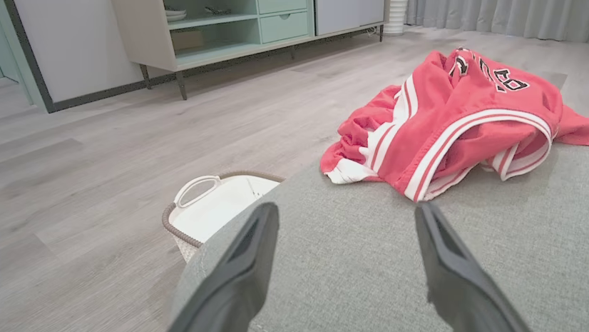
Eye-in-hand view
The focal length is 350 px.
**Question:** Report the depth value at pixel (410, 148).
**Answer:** Roughly 12.1 in from the viewpoint.

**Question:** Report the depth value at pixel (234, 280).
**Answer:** Roughly 3.1 in from the viewpoint.

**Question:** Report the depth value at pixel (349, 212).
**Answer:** Roughly 11.7 in from the viewpoint.

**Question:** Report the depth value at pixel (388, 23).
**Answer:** Roughly 122.9 in from the viewpoint.

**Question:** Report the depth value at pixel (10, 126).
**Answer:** Roughly 63.0 in from the viewpoint.

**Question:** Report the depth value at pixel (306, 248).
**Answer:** Roughly 10.7 in from the viewpoint.

